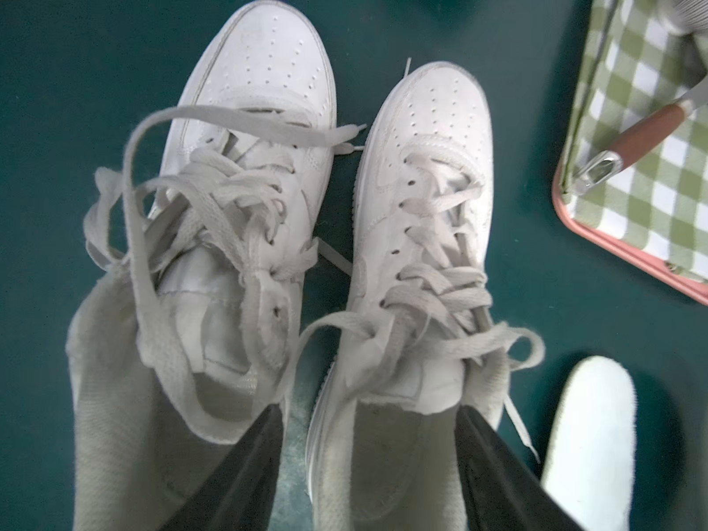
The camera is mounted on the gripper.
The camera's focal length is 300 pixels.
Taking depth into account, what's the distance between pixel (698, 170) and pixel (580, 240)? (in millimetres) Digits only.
136
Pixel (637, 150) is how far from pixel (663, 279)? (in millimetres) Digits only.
108
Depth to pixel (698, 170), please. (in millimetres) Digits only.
252
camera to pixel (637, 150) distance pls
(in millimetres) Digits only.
219
